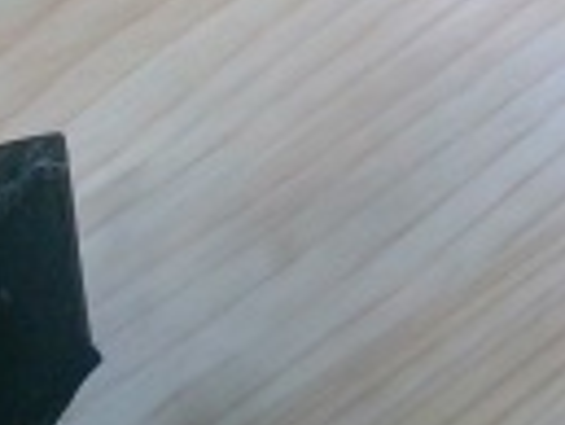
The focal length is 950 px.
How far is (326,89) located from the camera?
133 mm

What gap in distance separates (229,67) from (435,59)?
29mm

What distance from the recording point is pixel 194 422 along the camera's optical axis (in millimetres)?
116

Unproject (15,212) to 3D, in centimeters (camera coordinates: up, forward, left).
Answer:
(0.0, 8.0, 2.0)

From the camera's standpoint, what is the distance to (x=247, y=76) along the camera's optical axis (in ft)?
0.444

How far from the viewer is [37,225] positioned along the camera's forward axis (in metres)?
0.083

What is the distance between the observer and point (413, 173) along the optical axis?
126 millimetres

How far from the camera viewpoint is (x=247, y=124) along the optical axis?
0.132m

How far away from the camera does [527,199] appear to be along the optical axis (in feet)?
0.404

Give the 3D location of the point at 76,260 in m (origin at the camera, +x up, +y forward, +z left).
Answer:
(-0.004, 0.089, 0.018)

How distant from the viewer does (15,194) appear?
80 mm

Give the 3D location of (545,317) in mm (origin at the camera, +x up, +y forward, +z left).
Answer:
(-13, 116, -33)

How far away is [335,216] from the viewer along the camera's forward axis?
0.125 meters
